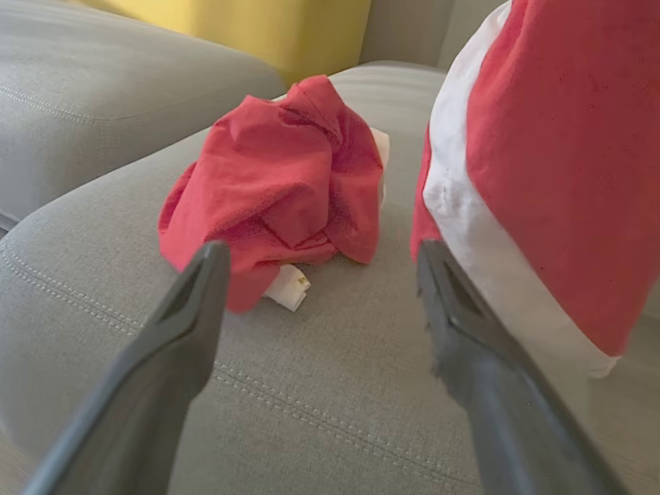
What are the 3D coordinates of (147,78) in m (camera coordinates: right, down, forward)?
(-0.305, -0.280, 0.766)

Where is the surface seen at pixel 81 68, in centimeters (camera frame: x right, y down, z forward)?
(-41.2, -29.6, 75.7)

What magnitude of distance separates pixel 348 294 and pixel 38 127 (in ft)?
1.906

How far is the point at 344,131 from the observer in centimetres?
37.3

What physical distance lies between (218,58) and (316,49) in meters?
0.245

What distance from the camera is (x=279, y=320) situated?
1.189 ft

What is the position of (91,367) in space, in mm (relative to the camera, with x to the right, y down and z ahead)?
(-184, 92, 375)

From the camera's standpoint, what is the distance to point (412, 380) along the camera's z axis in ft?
1.111

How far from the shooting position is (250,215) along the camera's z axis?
33.2 cm

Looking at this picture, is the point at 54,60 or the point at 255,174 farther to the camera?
the point at 54,60

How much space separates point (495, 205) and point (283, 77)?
3.057 ft

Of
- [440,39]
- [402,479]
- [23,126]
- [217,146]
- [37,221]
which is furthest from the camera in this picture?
[440,39]

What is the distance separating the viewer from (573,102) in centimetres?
19.0

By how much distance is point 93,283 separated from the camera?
1.275 feet

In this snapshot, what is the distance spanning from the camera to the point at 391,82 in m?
0.913

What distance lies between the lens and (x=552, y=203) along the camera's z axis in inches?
8.14

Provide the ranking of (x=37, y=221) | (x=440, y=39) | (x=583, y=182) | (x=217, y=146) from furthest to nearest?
(x=440, y=39), (x=37, y=221), (x=217, y=146), (x=583, y=182)

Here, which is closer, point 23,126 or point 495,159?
point 495,159

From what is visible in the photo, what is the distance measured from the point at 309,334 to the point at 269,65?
0.817 meters

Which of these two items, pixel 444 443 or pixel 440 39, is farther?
pixel 440 39

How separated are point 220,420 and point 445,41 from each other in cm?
135.1

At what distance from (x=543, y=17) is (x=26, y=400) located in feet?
1.611

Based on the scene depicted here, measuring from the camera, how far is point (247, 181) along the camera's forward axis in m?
0.340
